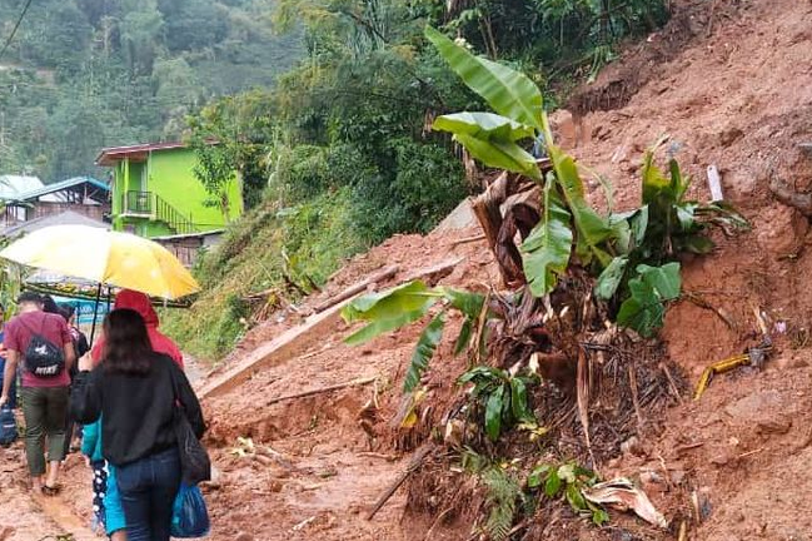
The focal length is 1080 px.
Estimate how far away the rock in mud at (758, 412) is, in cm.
591.4
